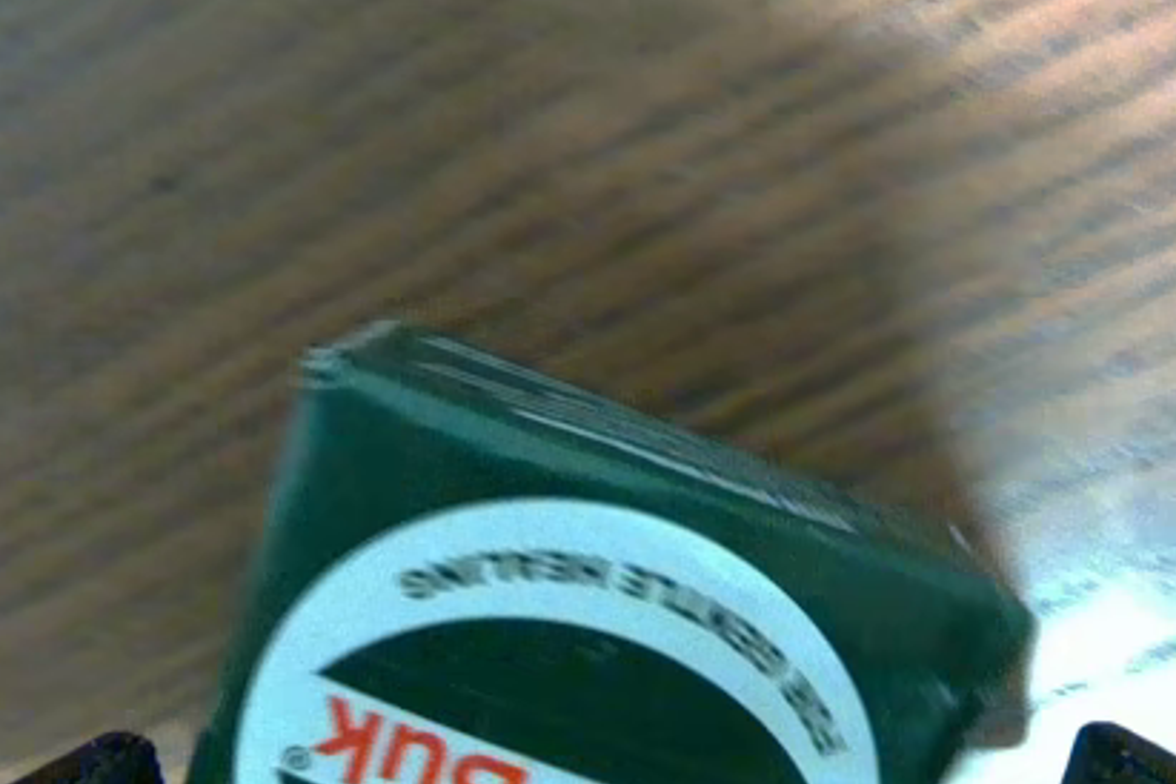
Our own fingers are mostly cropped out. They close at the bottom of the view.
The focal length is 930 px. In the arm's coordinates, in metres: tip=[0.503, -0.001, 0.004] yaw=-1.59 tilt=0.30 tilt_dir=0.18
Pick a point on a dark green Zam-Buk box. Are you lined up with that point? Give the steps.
Dark green Zam-Buk box: pixel (613, 673)
Going straight down, the gripper lands at: (584, 776)
Gap right in the image ≈ 0.004 m
Gap up in the image ≈ 0.018 m
Image right, in the arm's axes = (cos(yaw), sin(yaw)) = (cos(-1.59), sin(-1.59)) = (-0.019, -1.000)
Image up, in the arm's axes = (-sin(yaw), cos(yaw)) = (1.000, -0.019)
Move = gap right × image right + gap up × image up = 0.004 × (-0.019, -1.000) + 0.018 × (1.000, -0.019) = (0.018, -0.004) m
Target = tip + move = (0.503, -0.001) + (0.018, -0.004) = (0.521, -0.005) m
Length of the move = √(0.018² + (-0.004)²) = 0.018 m
Lined up (within 0.02 m)? 0.018 < 0.02, so yes
